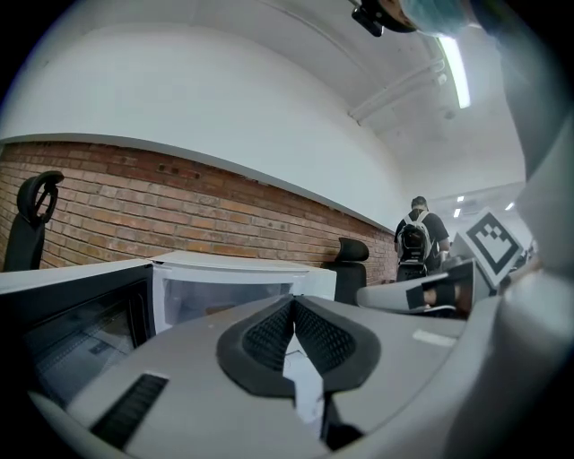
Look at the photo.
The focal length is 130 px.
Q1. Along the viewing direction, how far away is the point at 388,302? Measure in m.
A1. 0.095 m

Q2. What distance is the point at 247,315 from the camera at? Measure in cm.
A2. 7.3 cm

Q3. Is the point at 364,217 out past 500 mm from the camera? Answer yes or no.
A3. Yes

